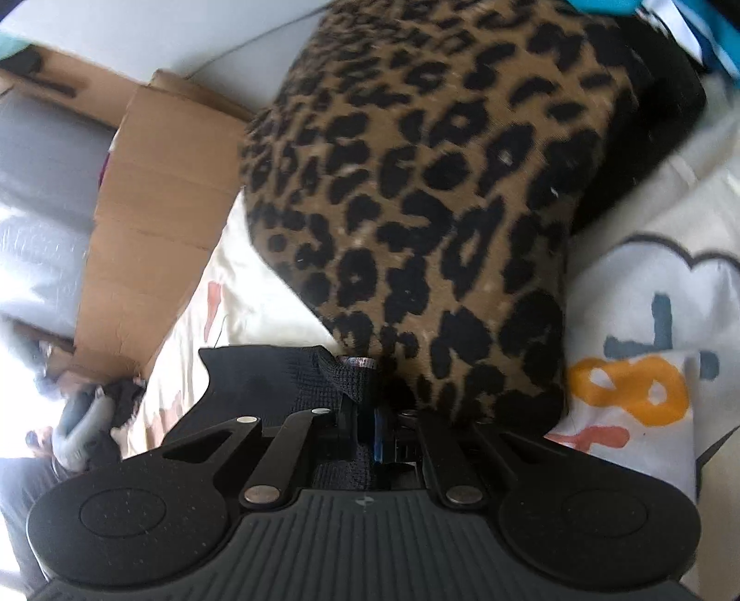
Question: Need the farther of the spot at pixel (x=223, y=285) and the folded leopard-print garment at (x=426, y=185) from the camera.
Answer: The spot at pixel (x=223, y=285)

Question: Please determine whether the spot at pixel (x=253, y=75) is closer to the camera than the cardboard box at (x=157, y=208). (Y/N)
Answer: Y

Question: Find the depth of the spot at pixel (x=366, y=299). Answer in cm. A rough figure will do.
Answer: About 15 centimetres

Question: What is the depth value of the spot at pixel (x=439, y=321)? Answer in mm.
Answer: About 124 millimetres

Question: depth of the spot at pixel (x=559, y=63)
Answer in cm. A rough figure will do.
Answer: About 8 centimetres

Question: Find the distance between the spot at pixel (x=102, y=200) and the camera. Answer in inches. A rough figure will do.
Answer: About 14 inches

